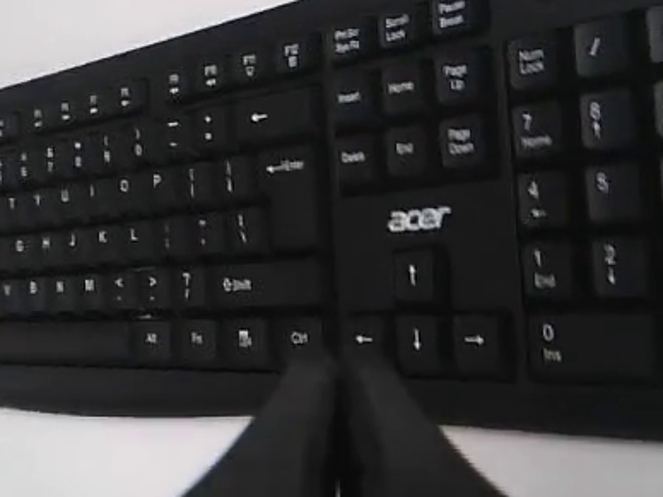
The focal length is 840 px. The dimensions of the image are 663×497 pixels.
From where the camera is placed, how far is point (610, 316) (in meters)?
0.221

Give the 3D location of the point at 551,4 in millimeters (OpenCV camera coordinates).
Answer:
(62, -69, 235)

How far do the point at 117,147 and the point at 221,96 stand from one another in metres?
0.058

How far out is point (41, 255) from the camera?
0.369m

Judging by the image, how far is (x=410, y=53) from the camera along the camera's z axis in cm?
26.1

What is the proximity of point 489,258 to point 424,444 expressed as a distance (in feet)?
0.524

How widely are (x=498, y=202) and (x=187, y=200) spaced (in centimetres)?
12.6

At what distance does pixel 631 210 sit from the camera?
0.218 m

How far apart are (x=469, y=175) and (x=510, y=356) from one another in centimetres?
5.4

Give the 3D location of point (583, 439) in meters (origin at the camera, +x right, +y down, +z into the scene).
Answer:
(0.072, 0.055, 0.245)

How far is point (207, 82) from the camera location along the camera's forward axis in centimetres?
31.1

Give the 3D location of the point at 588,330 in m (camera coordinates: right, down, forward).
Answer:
(0.068, 0.022, 0.224)

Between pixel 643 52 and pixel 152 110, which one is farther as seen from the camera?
pixel 152 110

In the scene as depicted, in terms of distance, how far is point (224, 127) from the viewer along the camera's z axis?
12.00 inches

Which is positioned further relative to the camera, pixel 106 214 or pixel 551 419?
pixel 106 214

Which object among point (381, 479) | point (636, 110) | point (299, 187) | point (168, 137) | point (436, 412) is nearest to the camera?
point (381, 479)

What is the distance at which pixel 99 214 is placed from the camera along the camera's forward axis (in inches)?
13.61

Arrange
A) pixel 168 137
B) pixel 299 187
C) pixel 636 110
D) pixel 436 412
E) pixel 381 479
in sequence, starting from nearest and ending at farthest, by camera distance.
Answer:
pixel 381 479, pixel 636 110, pixel 436 412, pixel 299 187, pixel 168 137

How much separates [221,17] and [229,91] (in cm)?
5.4

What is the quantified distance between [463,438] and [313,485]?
19.4 cm

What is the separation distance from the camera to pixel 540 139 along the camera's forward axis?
23.4 cm

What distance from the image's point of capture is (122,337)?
336mm
